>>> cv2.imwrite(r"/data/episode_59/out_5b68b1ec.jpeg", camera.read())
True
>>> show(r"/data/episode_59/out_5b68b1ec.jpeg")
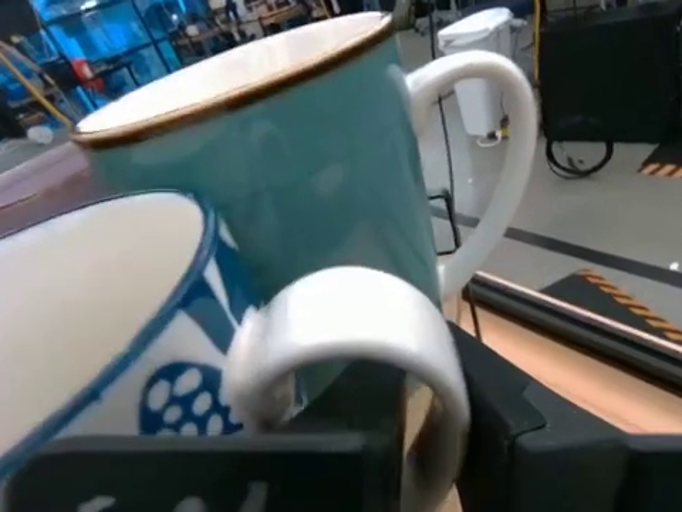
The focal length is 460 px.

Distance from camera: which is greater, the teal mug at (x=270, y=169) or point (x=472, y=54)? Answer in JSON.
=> {"answer": "point (x=472, y=54)"}
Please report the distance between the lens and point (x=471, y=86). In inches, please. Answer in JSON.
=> {"answer_in": 101.2}
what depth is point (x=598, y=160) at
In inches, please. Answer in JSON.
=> {"answer_in": 80.6}
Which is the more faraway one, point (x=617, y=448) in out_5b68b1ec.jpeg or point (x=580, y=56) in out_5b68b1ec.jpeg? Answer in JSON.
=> {"answer": "point (x=580, y=56) in out_5b68b1ec.jpeg"}
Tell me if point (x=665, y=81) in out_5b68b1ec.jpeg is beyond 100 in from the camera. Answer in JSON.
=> {"answer": false}
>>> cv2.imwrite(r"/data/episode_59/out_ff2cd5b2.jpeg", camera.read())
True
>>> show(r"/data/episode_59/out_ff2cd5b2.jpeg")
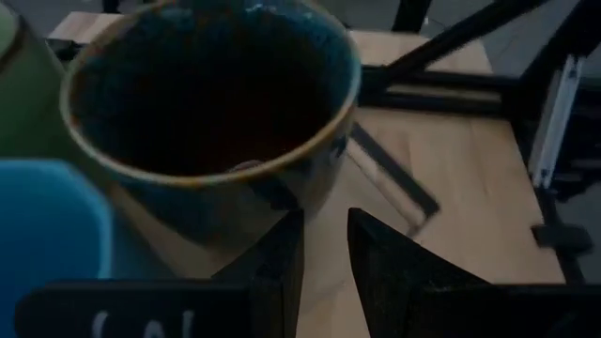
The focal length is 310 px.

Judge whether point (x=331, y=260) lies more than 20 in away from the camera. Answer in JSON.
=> {"answer": false}
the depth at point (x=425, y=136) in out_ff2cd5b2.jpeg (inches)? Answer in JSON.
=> {"answer_in": 16.7}
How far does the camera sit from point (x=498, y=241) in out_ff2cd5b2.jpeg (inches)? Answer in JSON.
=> {"answer_in": 13.5}
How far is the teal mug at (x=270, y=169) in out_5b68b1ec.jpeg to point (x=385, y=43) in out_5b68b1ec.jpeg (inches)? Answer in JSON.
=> {"answer_in": 1.8}
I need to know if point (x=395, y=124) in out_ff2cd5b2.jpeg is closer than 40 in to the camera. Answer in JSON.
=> {"answer": true}
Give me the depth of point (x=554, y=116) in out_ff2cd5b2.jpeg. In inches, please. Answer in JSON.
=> {"answer_in": 14.4}
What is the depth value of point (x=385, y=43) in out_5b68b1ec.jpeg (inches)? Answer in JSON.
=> {"answer_in": 4.6}
